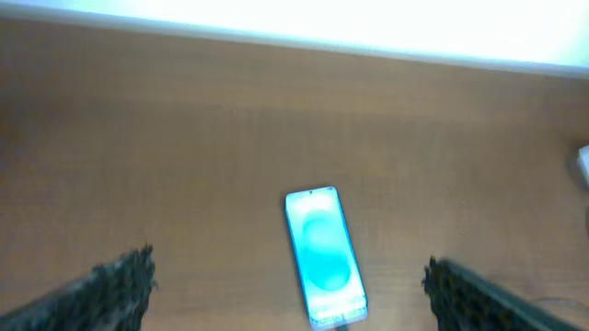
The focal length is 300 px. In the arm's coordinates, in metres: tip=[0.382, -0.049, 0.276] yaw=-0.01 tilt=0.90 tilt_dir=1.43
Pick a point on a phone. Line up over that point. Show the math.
Phone: at (336, 302)
Spot straight below the gripper: (254, 294)
Offset right in the picture ~ 0.097 m
Offset up in the picture ~ -0.007 m
Picture right, in the arm's axes = (cos(yaw), sin(yaw)) = (cos(-0.01), sin(-0.01)) = (1.000, -0.010)
Picture up, in the arm's axes = (-sin(yaw), cos(yaw)) = (0.010, 1.000)
Move = offset right * picture right + offset up * picture up = 0.097 * (1.000, -0.010) + (-0.007) * (0.010, 1.000) = (0.097, -0.008) m
New position = tip + move = (0.382, -0.049) + (0.097, -0.008) = (0.479, -0.057) m
Distance to move = sqrt(0.097**2 + (-0.008)**2) = 0.097 m
Lined up already (within 0.02 m)? 0.097 >= 0.02, so no
